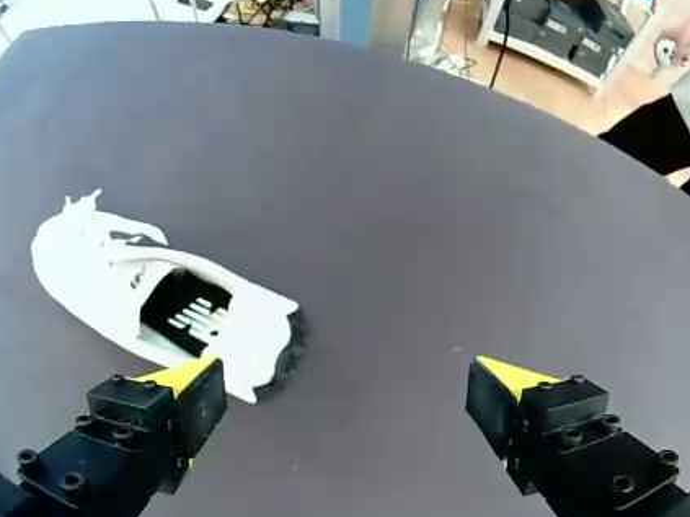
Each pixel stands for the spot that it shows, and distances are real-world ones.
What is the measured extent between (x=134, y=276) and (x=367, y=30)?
694 mm

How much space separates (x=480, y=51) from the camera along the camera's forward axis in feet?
4.869

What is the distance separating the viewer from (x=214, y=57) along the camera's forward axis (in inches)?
15.23

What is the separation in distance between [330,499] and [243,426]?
0.317 ft

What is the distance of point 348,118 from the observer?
357 mm

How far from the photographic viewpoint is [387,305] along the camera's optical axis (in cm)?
29.5

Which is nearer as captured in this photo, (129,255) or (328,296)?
(129,255)

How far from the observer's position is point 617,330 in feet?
0.950

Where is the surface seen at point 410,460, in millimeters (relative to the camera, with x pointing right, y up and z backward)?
(54, -172, -253)

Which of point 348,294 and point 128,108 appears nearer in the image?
point 348,294

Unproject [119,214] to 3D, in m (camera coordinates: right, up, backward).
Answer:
(-0.243, 0.043, -0.313)

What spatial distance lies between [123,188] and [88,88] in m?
0.235

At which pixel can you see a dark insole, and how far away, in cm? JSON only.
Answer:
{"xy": [198, 318], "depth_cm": 24.6}

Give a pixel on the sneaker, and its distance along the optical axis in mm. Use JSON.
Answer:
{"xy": [157, 304], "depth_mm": 249}

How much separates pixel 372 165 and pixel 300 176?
7.3 centimetres

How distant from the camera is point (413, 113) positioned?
362 mm

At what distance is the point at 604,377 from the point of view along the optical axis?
0.898 feet

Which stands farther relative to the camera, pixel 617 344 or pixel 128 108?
pixel 128 108

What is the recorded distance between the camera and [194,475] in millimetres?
240
